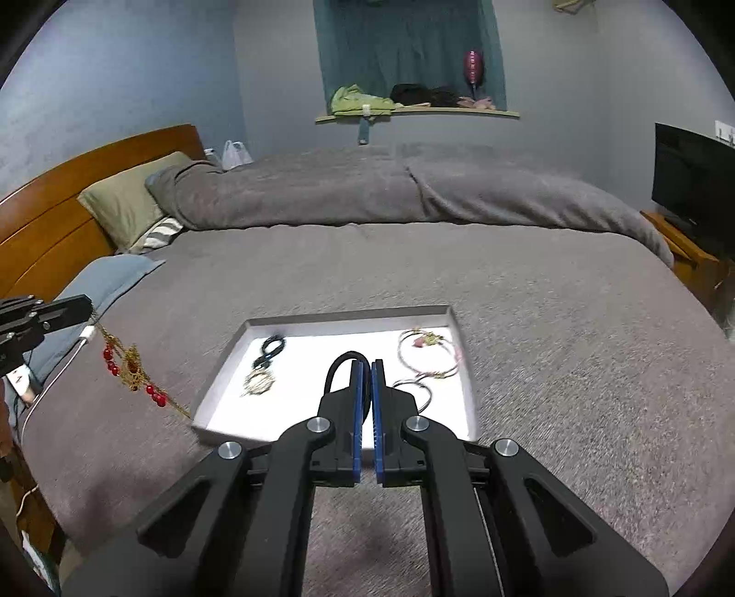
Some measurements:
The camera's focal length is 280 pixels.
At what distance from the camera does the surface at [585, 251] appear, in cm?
Around 47.5 cm.
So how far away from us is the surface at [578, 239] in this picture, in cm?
About 52.2 cm.
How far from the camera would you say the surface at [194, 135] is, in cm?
Depth: 136.1 cm.
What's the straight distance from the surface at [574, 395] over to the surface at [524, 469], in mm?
Estimated: 264 mm.
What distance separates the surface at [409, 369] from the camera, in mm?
313 mm, roughly.
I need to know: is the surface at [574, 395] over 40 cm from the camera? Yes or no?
no
